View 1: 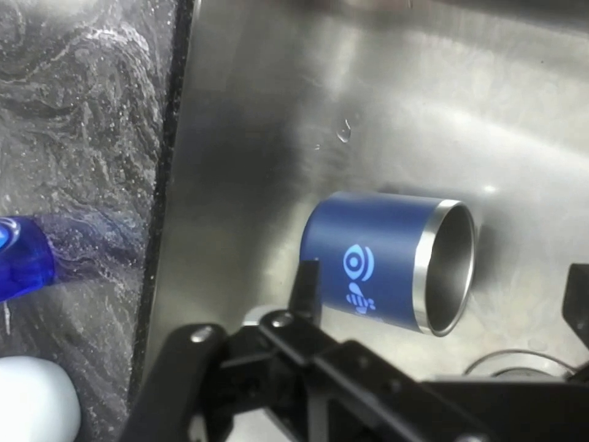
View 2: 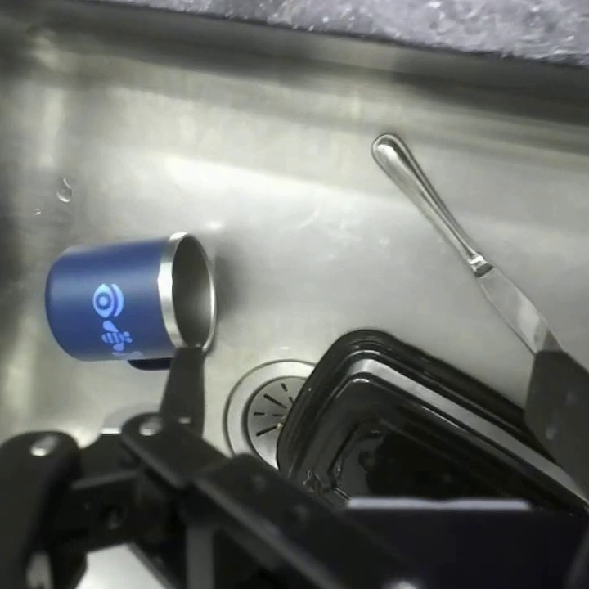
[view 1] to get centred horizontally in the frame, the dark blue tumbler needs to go left.
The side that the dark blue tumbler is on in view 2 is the left.
